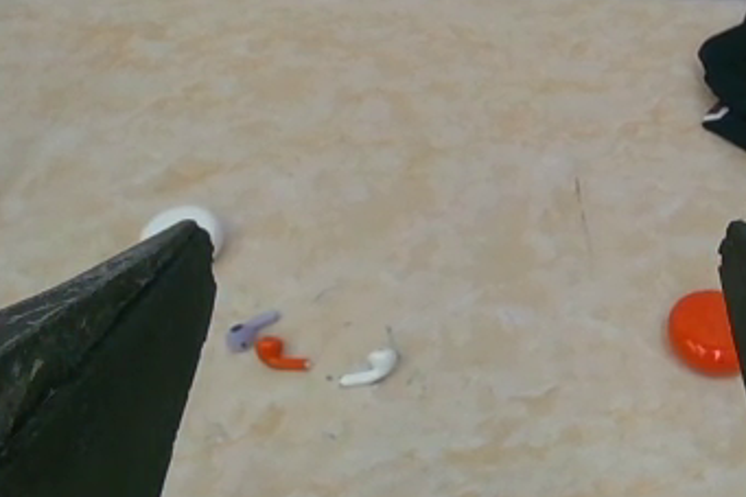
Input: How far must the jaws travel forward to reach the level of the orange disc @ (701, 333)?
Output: About 12.3 cm.
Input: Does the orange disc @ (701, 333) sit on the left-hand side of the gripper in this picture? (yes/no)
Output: No.
